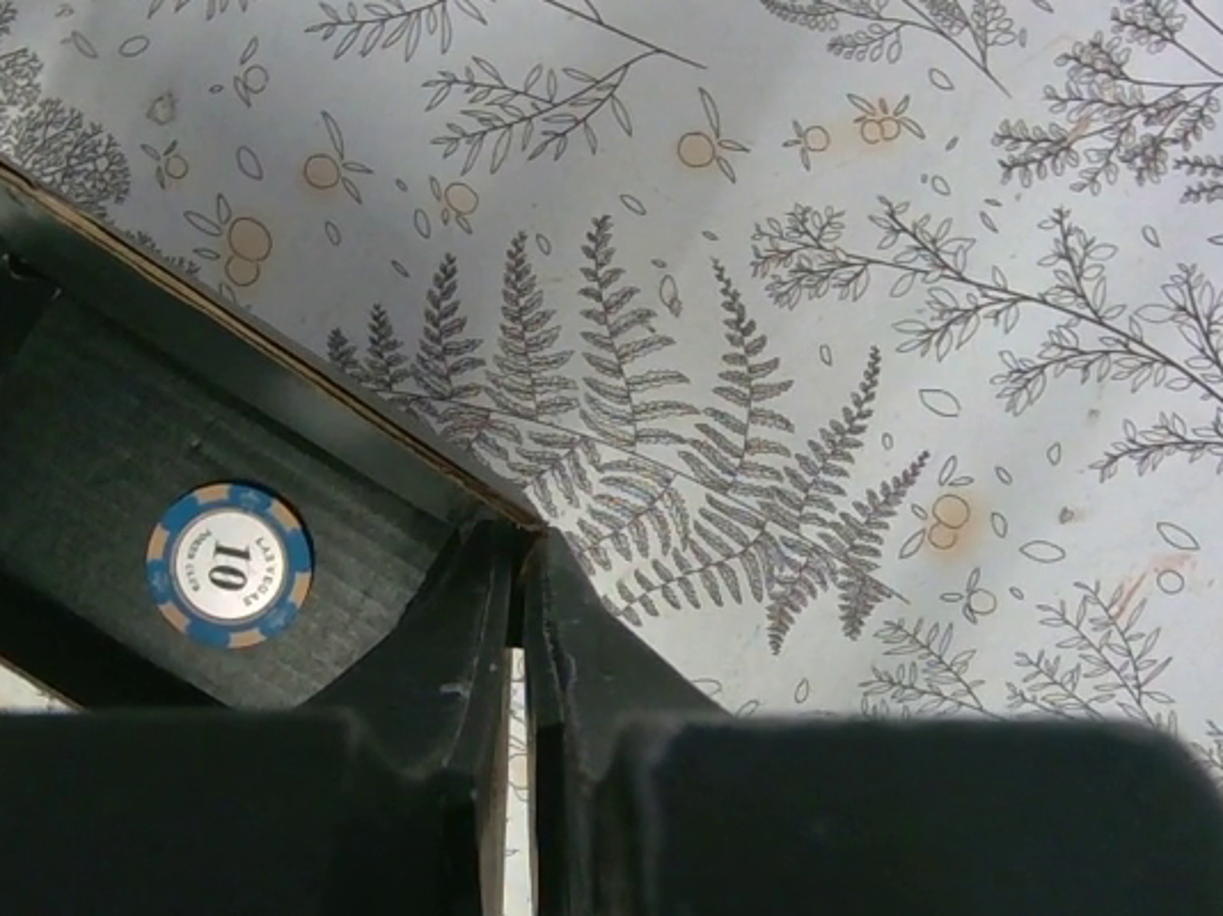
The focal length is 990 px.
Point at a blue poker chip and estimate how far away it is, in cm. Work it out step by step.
Position in the image: (227, 559)
Edges: (147, 564), (312, 564)
Size in pixels = 312 − 147 = 165 px
True size ≈ 4.1 cm
Distance from the camera = focal length × true size ÷ size in pixels = 990 × 4.1 ÷ 165 = 24.6 cm
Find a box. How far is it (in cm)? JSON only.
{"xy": [92, 390], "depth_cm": 24.6}
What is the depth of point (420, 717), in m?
0.08
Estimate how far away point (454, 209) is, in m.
0.23
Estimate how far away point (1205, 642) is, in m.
0.24
